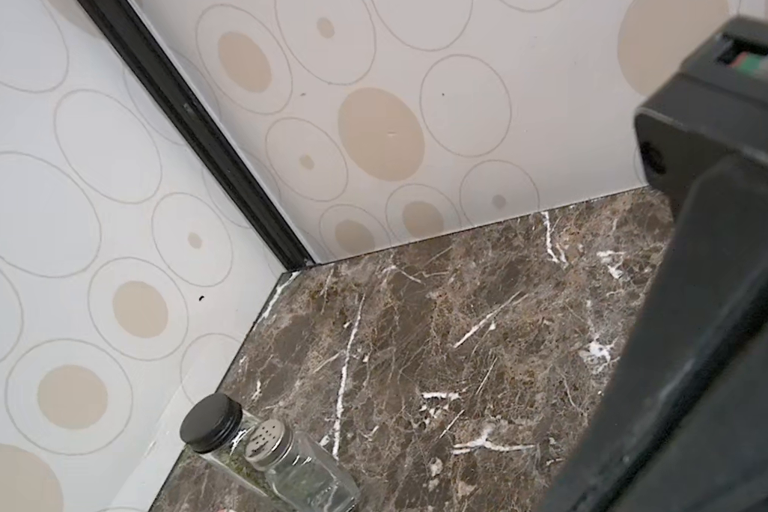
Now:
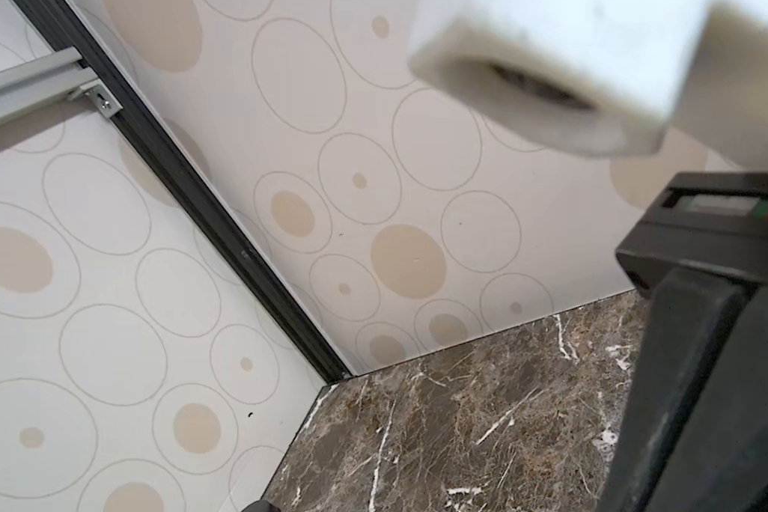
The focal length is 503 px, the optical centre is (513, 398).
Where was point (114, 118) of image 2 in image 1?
out of view
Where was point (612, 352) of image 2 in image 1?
[604, 258]
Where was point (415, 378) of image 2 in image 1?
[387, 271]
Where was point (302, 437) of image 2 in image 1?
[260, 327]
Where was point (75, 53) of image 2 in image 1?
out of view
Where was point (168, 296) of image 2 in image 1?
[96, 151]
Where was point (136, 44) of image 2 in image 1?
out of view
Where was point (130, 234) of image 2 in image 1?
[42, 66]
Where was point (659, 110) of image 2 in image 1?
moved
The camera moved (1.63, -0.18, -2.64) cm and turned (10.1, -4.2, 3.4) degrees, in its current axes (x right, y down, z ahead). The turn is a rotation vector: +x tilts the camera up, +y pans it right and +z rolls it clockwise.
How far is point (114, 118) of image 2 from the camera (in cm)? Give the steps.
Same point in image 1: out of view, so can't triangulate
Estimated depth ≈ 57.7 cm
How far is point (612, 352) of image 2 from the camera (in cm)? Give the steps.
Same point in image 1: (604, 258)
Lens distortion: small, but non-square pixels can throw off triangulation
Estimated depth ≈ 51.4 cm
